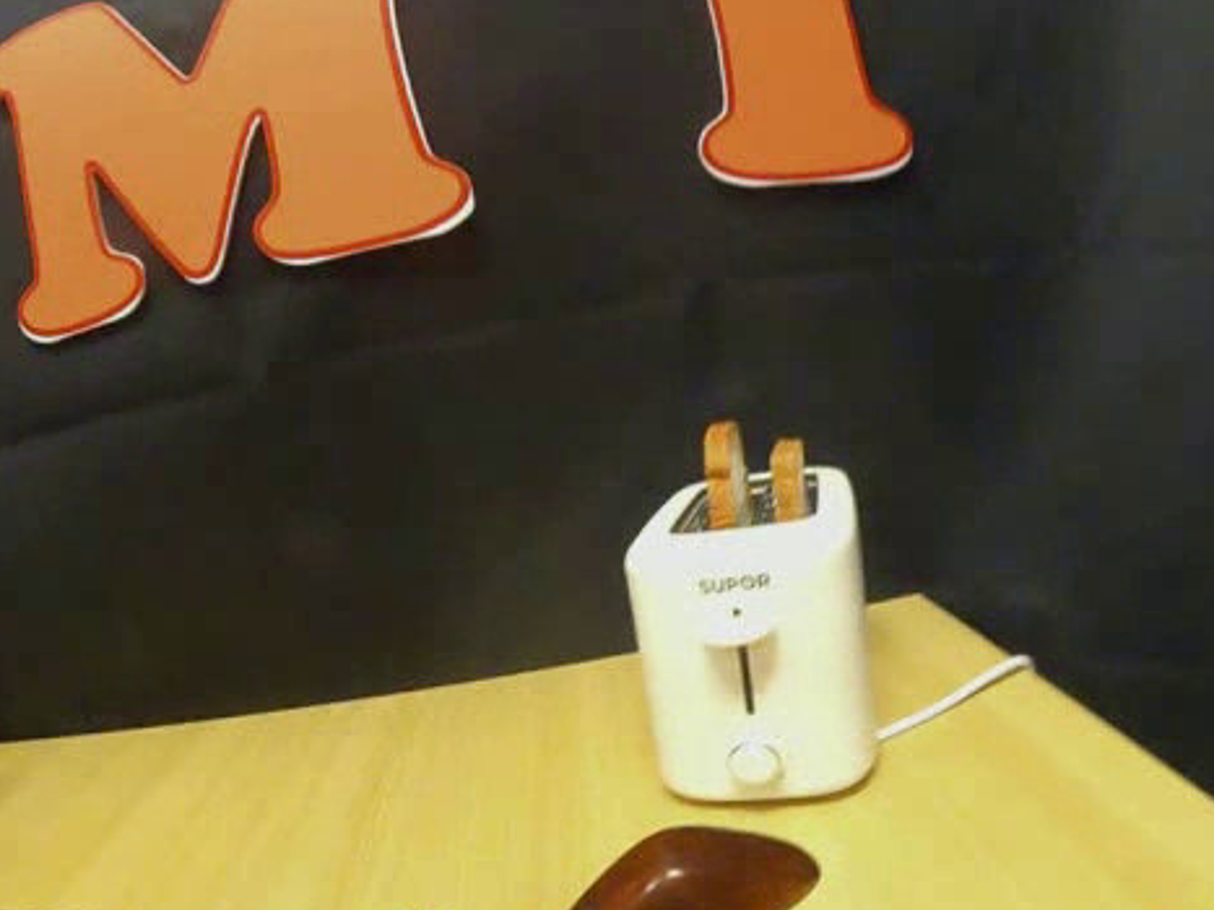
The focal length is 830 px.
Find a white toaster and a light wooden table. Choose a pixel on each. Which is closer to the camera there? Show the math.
White toaster: at (755, 640), depth ~ 39.3 cm
Light wooden table: at (352, 809), depth ~ 50.4 cm
Compare the depths: 39.3 < 50.4
Answer: white toaster
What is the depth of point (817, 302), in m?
0.531
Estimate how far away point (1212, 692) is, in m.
0.527
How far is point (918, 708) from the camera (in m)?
0.491
